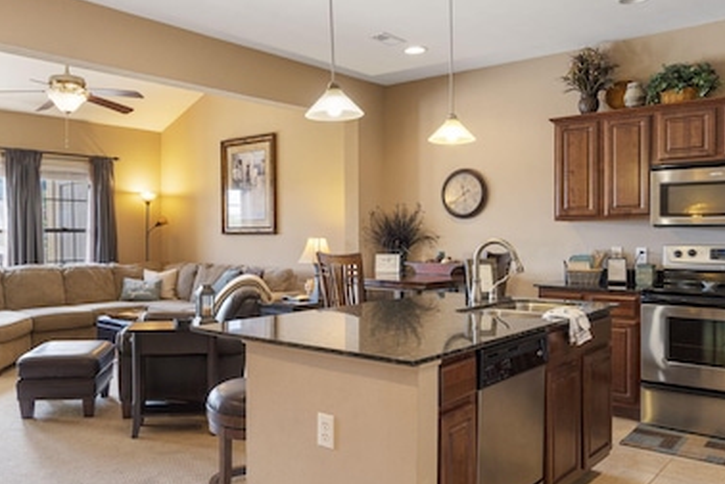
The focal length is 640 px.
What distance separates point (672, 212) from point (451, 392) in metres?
3.21

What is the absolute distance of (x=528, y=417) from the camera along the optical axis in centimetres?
282

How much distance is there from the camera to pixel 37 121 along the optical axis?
24.3ft

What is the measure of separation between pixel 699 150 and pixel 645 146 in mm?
335

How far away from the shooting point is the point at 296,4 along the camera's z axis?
4.11 meters

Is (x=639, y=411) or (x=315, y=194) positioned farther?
(x=315, y=194)

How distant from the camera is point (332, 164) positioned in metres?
6.80

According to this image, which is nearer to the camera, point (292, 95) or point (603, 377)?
point (603, 377)

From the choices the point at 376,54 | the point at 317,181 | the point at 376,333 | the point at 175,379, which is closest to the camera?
the point at 376,333

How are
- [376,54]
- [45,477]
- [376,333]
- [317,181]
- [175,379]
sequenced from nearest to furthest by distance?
1. [376,333]
2. [45,477]
3. [175,379]
4. [376,54]
5. [317,181]

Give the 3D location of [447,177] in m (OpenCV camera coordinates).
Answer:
(0.78, -0.61, 6.12)

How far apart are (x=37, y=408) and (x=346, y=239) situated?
10.4ft

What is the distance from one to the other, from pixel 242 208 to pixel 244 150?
0.71m

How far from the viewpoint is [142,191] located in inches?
335

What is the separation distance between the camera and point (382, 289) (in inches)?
229

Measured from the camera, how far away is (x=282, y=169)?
729cm

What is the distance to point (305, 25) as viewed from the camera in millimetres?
4545

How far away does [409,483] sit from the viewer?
2.11 m

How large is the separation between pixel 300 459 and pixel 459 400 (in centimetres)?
64

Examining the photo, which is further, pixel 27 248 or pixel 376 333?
pixel 27 248

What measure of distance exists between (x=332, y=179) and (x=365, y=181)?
65 cm

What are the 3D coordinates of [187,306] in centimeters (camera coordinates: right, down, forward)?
(-198, 72, 699)

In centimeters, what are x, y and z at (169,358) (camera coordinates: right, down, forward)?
(-137, 82, 438)
